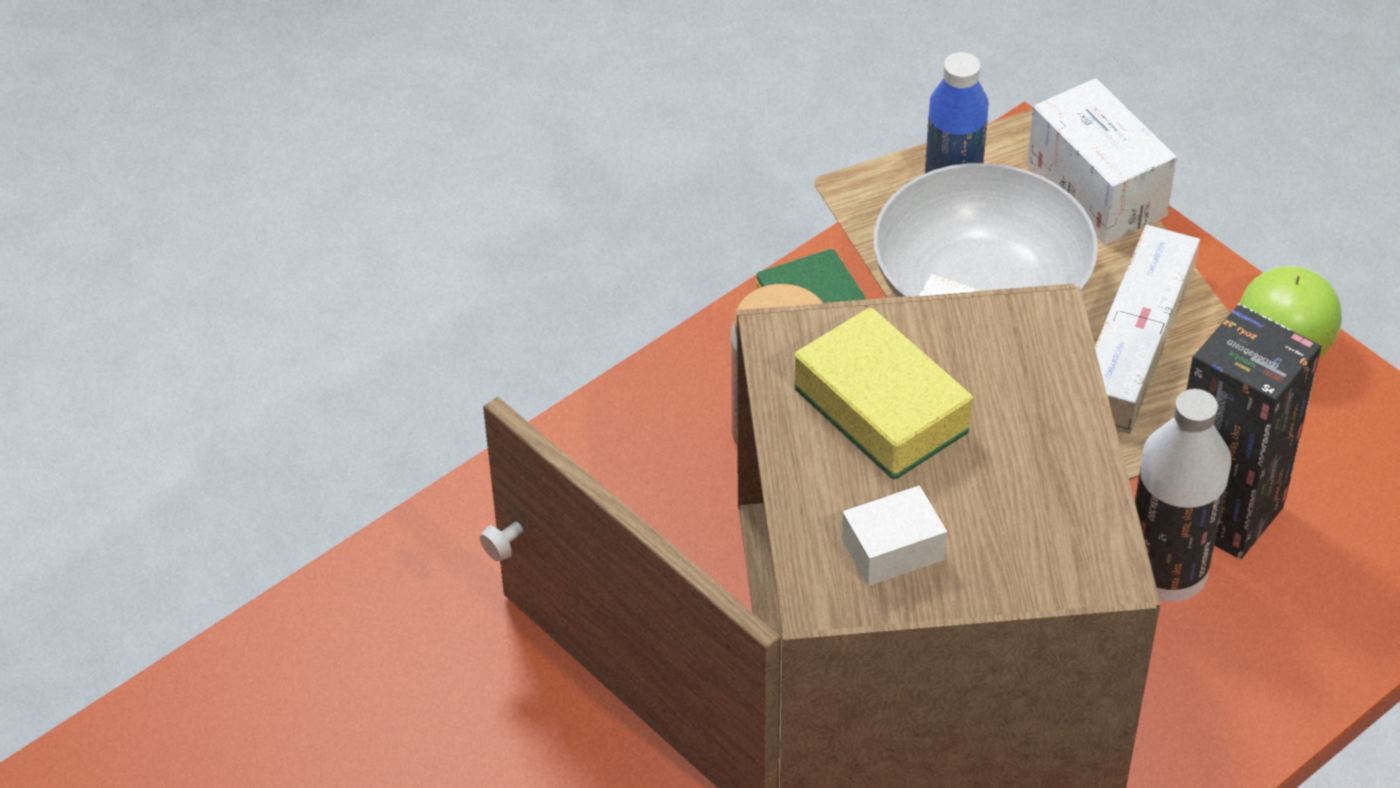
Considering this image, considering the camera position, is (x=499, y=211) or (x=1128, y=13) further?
(x=1128, y=13)

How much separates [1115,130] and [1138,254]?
121 millimetres

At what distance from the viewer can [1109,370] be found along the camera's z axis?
225.1cm

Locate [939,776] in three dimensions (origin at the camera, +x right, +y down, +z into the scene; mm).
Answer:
(171, 274, 1993)

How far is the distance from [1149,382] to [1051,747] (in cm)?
42.2

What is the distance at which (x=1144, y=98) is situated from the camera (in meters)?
3.888

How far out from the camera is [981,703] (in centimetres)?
192.8

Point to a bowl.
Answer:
[983, 231]

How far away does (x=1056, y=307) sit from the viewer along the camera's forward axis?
80.42 inches

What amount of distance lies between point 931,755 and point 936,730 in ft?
0.102

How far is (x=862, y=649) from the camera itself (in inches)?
73.46

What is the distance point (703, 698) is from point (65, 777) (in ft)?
1.589

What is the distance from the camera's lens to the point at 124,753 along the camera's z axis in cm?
207.1

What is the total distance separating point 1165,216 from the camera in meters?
2.419

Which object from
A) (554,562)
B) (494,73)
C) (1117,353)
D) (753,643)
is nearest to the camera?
(753,643)

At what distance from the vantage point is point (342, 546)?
2.197 m

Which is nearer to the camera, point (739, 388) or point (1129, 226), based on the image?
point (739, 388)

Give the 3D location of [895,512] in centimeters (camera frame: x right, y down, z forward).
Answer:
(13.2, 8.0, 187.9)
